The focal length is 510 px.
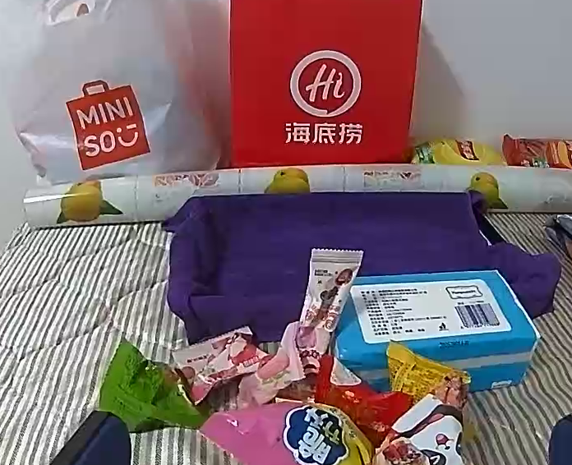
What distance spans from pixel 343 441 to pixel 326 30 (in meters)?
0.458

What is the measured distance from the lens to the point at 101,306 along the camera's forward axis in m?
0.459

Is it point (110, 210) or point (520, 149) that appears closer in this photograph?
point (110, 210)

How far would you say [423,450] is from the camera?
0.767ft

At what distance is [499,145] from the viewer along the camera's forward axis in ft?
2.505

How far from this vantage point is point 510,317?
35.2 centimetres

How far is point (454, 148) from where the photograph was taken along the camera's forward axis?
0.692m

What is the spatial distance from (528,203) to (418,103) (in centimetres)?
22.3

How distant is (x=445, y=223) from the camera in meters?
0.573

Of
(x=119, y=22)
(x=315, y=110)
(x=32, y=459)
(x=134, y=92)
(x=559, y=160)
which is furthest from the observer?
(x=559, y=160)

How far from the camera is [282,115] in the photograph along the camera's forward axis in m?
0.606

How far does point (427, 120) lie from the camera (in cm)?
73.7

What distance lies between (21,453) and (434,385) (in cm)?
28.9

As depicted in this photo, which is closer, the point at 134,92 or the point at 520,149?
the point at 134,92

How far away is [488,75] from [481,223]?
0.286m

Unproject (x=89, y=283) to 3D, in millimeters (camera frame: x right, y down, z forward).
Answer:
(-204, 50, 493)

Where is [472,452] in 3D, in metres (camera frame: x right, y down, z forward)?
(0.127, 0.151, 0.308)

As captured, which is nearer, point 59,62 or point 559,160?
point 59,62

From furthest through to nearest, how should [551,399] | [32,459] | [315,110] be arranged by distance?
[315,110] > [551,399] > [32,459]

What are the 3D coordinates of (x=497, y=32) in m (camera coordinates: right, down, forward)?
(0.306, -0.306, 0.666)

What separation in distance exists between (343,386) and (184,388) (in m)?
0.117

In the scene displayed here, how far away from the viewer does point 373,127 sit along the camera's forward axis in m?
0.619

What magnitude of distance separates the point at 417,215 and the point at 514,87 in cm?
31.8
